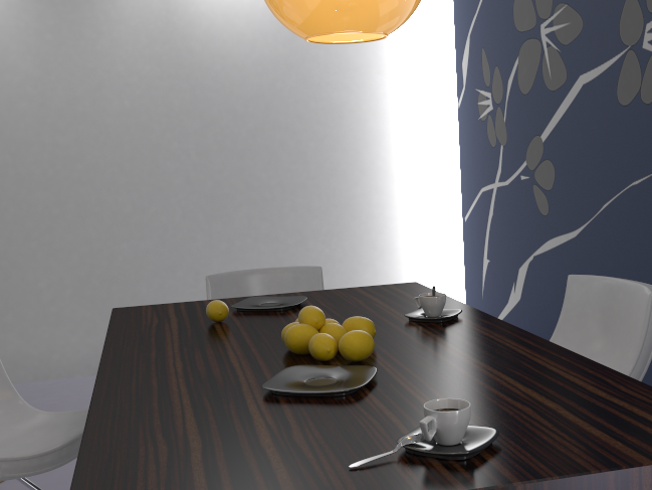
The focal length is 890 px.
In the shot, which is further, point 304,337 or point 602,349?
point 602,349

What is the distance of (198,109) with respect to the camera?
220 inches

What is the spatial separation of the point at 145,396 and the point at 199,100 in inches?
151

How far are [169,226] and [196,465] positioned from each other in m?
4.21

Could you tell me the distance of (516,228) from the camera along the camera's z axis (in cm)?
483

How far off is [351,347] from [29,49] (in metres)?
3.97

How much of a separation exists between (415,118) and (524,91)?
1.37 meters

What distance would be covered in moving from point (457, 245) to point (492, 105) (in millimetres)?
1266

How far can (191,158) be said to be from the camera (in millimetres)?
5611

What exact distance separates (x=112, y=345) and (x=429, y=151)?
3.70 metres

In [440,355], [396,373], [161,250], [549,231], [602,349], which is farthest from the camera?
[161,250]

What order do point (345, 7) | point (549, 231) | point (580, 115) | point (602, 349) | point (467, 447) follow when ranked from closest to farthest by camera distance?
1. point (467, 447)
2. point (345, 7)
3. point (602, 349)
4. point (580, 115)
5. point (549, 231)

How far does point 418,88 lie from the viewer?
19.2ft

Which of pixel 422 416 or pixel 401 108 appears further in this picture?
pixel 401 108

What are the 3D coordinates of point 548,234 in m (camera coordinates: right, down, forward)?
(1.12, -0.05, 4.44)

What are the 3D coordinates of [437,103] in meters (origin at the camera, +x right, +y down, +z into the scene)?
(0.75, -0.95, 5.89)

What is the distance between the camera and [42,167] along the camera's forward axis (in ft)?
17.9

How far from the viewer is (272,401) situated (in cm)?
187

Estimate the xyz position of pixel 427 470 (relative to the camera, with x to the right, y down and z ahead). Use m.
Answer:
(0.16, 0.36, 1.42)

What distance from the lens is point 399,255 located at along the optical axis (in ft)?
19.5

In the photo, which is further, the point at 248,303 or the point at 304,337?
the point at 248,303

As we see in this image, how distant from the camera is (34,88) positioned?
17.7 feet

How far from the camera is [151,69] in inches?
217
